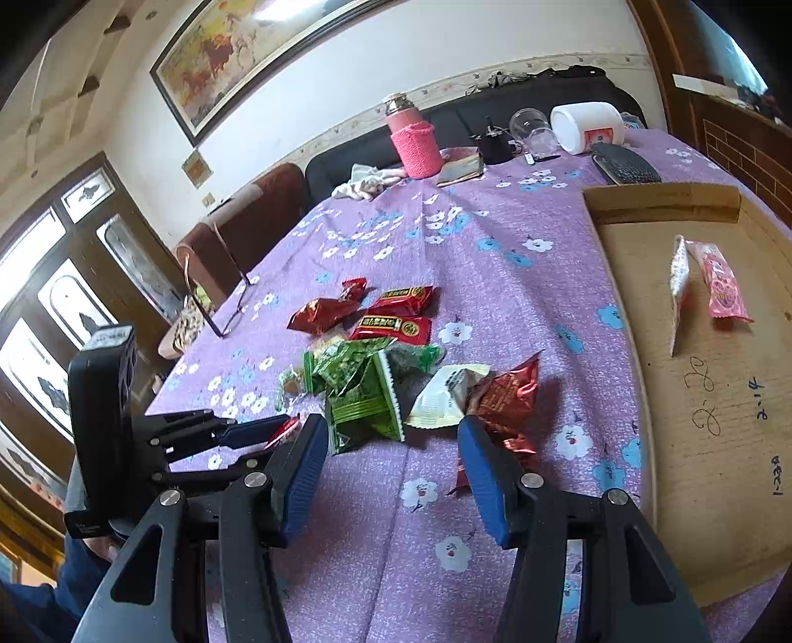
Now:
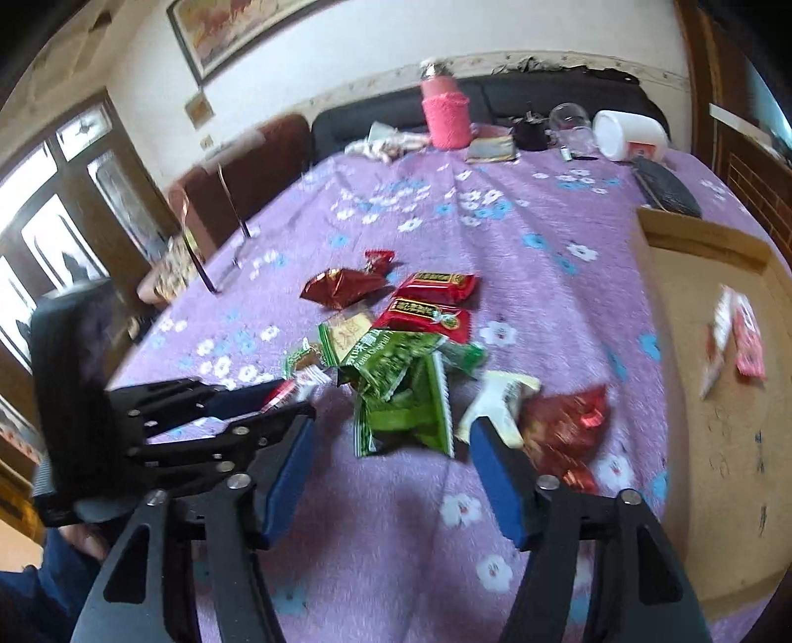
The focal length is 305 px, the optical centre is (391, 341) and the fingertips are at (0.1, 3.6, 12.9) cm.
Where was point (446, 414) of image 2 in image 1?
[394, 403]
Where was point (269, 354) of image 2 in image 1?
[265, 381]
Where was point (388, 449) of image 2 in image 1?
[358, 445]
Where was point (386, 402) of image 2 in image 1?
[341, 397]
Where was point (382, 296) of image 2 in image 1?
[357, 318]
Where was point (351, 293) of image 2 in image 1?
[328, 318]
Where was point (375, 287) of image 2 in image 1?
[350, 311]
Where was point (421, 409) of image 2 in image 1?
[372, 401]
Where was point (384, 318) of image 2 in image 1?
[354, 335]
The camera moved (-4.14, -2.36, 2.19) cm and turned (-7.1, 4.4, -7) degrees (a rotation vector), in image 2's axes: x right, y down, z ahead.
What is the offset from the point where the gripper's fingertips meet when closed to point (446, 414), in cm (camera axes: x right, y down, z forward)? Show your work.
In image 1: (394, 403)
Lens distortion: small
Without the rotation = (394, 403) rotated by (7.1, -4.4, 7) degrees = (366, 363)
Parallax in x = 366 - 446 = -80 px
Pixels from centre = 366 - 391 = -25 px
Depth = (focal length · move right - pixels from centre · move ahead) / parallax = (305 · (-4.14) - (-25) · 2.19) / (-80) = (-1262.7 - (-54.75)) / (-80) = -1207.95 / (-80) = 15.1 cm
Right of the camera = (x - centre x) · depth / focal length = (446 - 391) · 15.1 / 305 = 2.7 cm
Down from the camera = (y - centre y) · depth / focal length = (414 - 341) · 15.1 / 305 = 3.6 cm
Offset = (right, down, depth) - fingertips = (2.7, 3.6, 15.1) - (0.1, 3.6, 12.9) = (2.6, 0.0, 2.2) cm
If I closed now, would that point be between the fingertips? no
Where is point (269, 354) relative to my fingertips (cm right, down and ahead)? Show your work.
In image 1: (265, 381)
Lens distortion: too large to triangulate
Depth by eye ≈ 25.6 cm
Right of the camera ≈ -10.9 cm
Down from the camera ≈ 1.2 cm
Offset = (right, down, depth) - fingertips = (-10.9, 1.2, 25.6) - (0.1, 3.6, 12.9) = (-11.0, -2.4, 12.7) cm
If I closed now, would that point be between the fingertips? no
